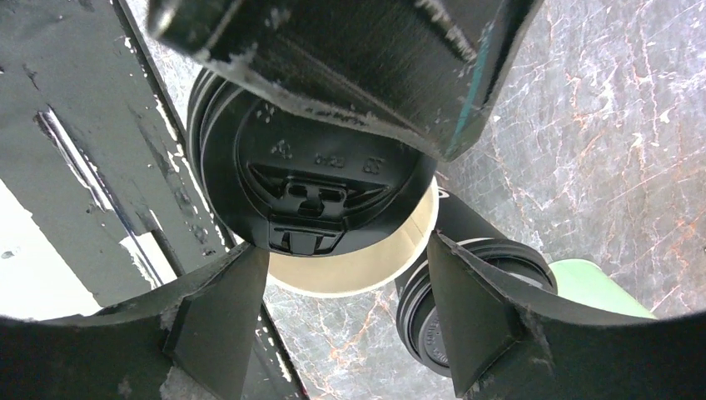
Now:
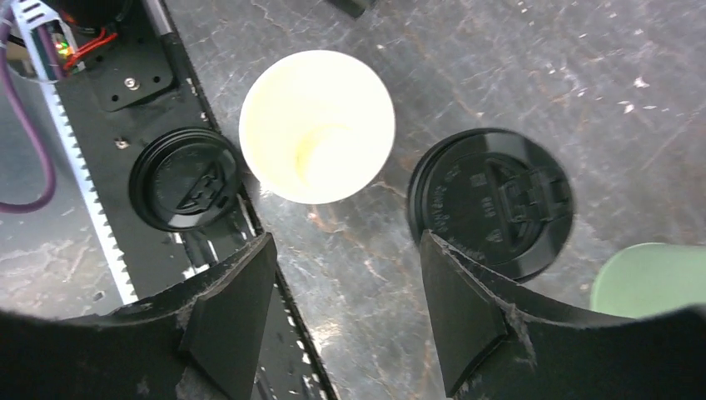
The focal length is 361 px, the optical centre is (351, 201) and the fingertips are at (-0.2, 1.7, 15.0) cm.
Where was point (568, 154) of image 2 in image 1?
[558, 177]
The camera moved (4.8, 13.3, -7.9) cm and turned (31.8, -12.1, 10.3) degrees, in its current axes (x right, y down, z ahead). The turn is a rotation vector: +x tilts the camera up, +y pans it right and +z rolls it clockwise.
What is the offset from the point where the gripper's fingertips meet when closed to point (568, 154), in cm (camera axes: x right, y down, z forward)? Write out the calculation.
Match in image 1: (558, 177)
Lens distortion: small
Without the rotation = (558, 177) rotated by (-31.8, 12.1, -10.3) degrees = (717, 348)
Disparity in y = 348 − 154 = 194 px
Pixels from centre = 348 − 201 = 147 px
Depth = (focal length × move down − pixels from centre × move ahead) / disparity = (361 × 13.3 − 147 × (-7.9)) / 194 = (4801.3 − (-1161.3)) / 194 = 5962.6 / 194 = 30.7 cm
Right of the camera = (x − centre x) × depth / focal length = (568 − 351) × 30.7 / 361 = 18.5 cm
Down from the camera = (y − centre y) × depth / focal length = (154 − 201) × 30.7 / 361 = -4.0 cm
Offset = (right, down, depth) − fingertips = (18.5, -4.0, 30.7) − (-0.2, 1.7, 15.0) = (18.7, -5.7, 15.7) cm
Between the fingers? no
